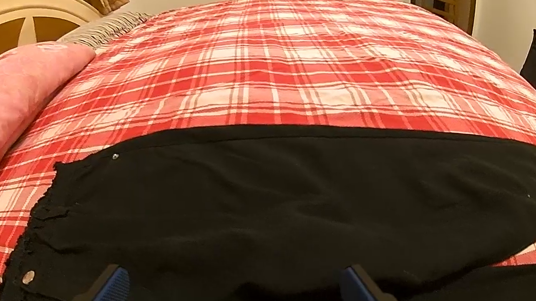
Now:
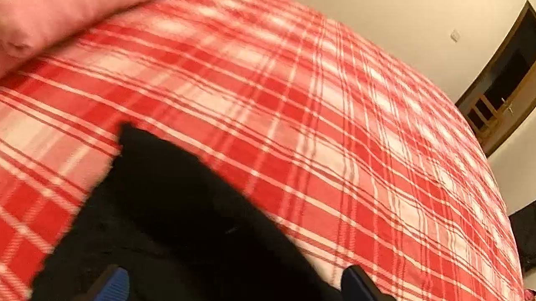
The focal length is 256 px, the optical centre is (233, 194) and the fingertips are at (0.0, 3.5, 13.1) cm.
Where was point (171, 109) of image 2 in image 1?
[83, 137]
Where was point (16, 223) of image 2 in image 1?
[3, 249]
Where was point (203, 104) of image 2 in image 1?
[106, 121]
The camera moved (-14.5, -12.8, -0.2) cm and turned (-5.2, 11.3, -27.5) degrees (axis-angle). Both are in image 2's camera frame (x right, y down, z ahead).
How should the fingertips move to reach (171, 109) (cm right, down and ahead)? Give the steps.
In image 1: (83, 137)
Lens distortion: too large to triangulate
Depth by eye ≈ 28.6 cm
Right of the camera ≈ -7.4 cm
Down from the camera ≈ -10.1 cm
From the fingertips = (right, down, depth) - fingertips = (-7.4, -10.1, 28.6) - (0.0, 3.5, 13.1) = (-7.4, -13.6, 15.5) cm
If I closed now, would that point be between the fingertips? no
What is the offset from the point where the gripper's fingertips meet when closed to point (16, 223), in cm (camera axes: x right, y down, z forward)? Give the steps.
In image 1: (3, 249)
Lens distortion: too large to triangulate
Depth by eye ≈ 16.3 cm
Right of the camera ≈ -19.1 cm
Down from the camera ≈ 2.6 cm
From the fingertips = (right, down, depth) - fingertips = (-19.1, 2.6, 16.3) - (0.0, 3.5, 13.1) = (-19.1, -0.9, 3.2) cm
If I closed now, would that point be between the fingertips? no
